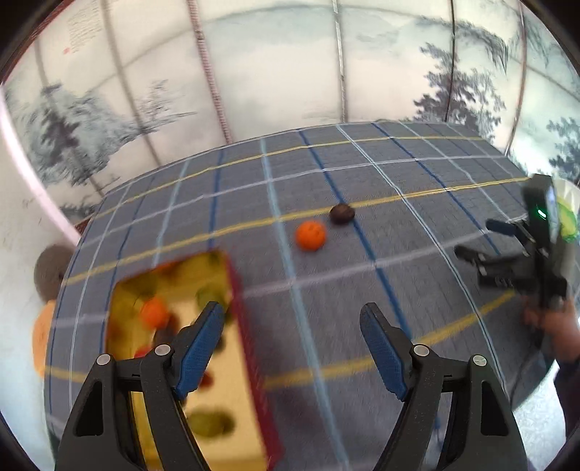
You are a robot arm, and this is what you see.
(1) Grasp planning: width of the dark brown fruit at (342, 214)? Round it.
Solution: Approximately 4 centimetres.
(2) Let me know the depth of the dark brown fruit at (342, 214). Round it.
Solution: Approximately 29 centimetres.
